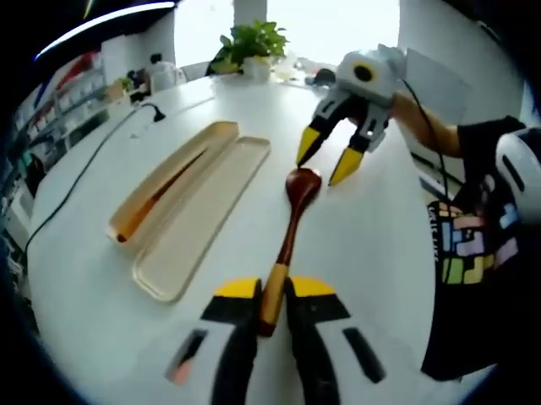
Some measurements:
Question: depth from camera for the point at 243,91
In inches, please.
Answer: 21.2 in

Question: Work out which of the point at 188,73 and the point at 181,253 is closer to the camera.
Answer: The point at 181,253

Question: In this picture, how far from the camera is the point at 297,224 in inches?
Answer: 6.1 in

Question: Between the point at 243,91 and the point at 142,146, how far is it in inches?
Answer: 16.4 in

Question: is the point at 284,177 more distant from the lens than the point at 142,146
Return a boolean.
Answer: False

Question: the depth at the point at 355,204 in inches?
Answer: 7.1 in

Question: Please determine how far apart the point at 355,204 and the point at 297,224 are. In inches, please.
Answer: 2.9 in

